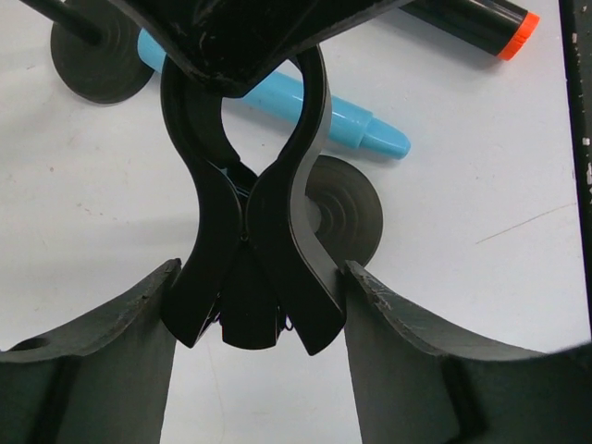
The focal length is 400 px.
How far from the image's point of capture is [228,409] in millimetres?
359

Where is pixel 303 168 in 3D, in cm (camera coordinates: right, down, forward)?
(0.2, -1.4, 10.9)

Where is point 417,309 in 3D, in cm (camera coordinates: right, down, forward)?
(2.9, 2.1, 9.9)

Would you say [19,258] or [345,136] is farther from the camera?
[19,258]

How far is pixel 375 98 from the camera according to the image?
32.9cm

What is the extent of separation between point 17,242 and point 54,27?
0.216 m

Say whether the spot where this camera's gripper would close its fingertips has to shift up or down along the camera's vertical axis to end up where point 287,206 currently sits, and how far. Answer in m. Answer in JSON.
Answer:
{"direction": "up", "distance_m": 0.023}

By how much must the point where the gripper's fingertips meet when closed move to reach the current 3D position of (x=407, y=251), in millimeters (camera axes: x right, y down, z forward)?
(102, 4, 181)

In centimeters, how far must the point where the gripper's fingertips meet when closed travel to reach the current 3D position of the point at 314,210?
18.2

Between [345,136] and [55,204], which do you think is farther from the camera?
[55,204]

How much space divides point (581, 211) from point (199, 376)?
0.341 metres

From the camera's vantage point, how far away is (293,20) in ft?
0.275

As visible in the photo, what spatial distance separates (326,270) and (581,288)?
285 millimetres

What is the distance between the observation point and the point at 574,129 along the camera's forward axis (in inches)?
12.14

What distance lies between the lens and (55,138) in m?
0.376

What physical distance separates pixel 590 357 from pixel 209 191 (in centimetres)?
8.8

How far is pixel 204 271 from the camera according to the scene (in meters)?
0.109

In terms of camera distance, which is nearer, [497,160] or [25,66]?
[497,160]

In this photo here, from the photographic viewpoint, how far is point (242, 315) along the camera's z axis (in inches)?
4.44

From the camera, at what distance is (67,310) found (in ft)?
1.251

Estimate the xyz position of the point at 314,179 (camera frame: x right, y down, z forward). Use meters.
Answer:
(0.015, -0.034, 0.326)

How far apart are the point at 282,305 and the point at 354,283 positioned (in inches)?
0.92

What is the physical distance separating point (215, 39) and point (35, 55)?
1.315 feet

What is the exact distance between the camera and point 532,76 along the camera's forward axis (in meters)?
0.312

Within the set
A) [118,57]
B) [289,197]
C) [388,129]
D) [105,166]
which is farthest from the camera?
[105,166]

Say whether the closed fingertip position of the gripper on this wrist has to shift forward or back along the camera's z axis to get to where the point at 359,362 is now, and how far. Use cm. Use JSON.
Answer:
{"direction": "back", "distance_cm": 3.5}

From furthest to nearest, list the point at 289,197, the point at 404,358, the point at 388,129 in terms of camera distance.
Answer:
the point at 388,129, the point at 289,197, the point at 404,358
